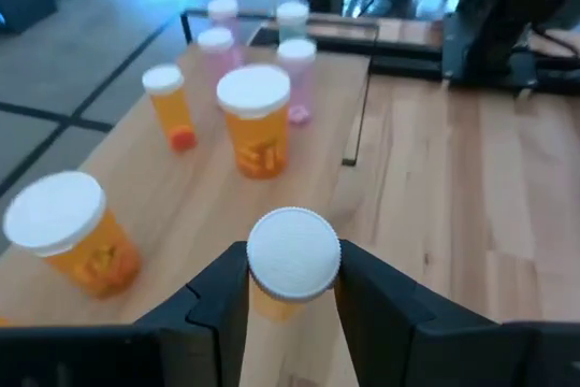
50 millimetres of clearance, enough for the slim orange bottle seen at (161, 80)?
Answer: Yep
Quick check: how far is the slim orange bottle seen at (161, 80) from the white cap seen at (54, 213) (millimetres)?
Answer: About 118 millimetres
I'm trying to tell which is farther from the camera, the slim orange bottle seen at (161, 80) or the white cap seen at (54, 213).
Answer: The slim orange bottle
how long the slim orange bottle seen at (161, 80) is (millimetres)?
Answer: About 65 millimetres
